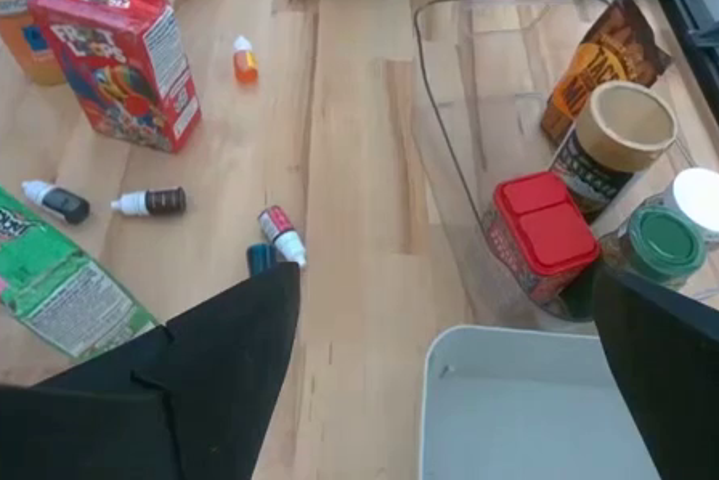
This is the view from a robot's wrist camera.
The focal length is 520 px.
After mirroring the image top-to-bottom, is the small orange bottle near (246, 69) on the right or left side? left
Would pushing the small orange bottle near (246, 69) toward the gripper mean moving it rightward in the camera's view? yes
